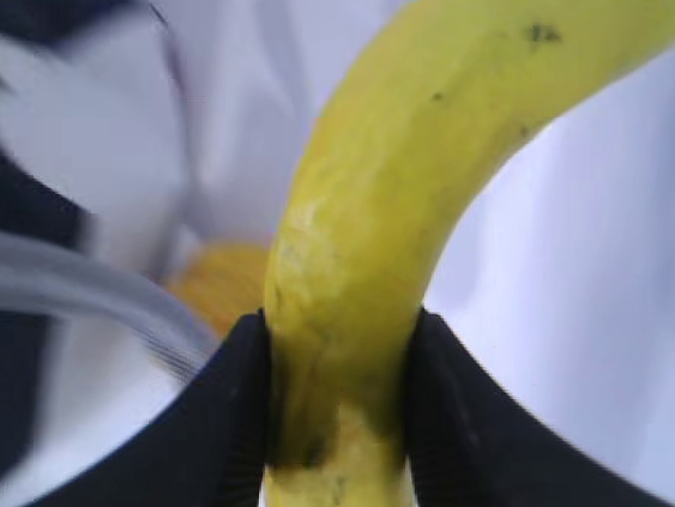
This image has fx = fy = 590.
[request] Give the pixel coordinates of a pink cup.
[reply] no pink cup visible
[request] Point to the banana, then give the depth in millimeters.
[reply] column 365, row 252, 99 mm
